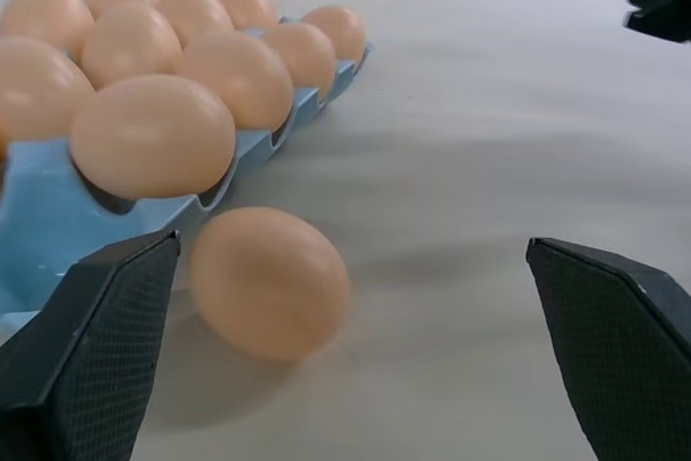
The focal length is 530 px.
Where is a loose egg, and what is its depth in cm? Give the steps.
Pixel: (269, 280)
Endpoints: (198, 236), (339, 330)
Apparent span = √((339 − 198)² + (330 − 236)²) = 169 px
Real span ≈ 4.8 cm
Depth = focal length × real span ÷ apparent span = 530 × 4.8 ÷ 169 = 15.1 cm
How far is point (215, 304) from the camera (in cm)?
14.3
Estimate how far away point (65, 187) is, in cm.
15.8
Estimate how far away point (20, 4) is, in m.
0.228
